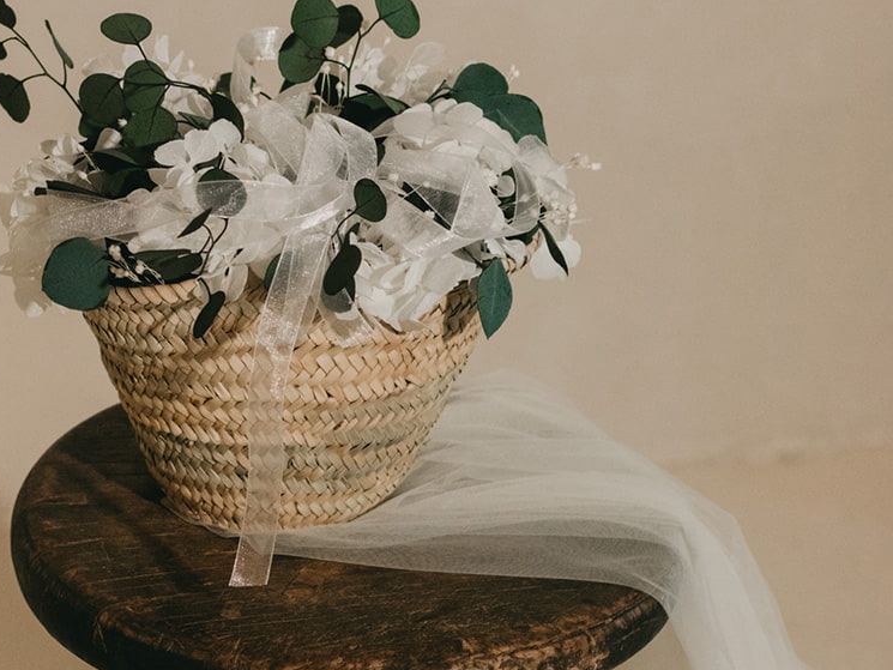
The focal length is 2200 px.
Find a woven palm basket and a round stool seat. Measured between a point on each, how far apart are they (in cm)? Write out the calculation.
Woven palm basket: at (323, 403), depth ≈ 105.1 cm
Round stool seat: at (293, 619), depth ≈ 103.2 cm
Gap in the image plane ≈ 10.3 cm
Depth gap = 105.1 − 103.2 = 1.9 cm
Distance = √(gap in the image plane² + depth gap²) = √(10.3² + 1.9²) = 10.5 cm
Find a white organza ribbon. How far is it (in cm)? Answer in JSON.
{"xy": [289, 301], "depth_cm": 102.0}
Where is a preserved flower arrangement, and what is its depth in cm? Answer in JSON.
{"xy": [285, 169], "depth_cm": 103.3}
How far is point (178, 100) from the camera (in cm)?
107.0
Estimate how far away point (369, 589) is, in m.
1.066
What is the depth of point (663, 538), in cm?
109.9
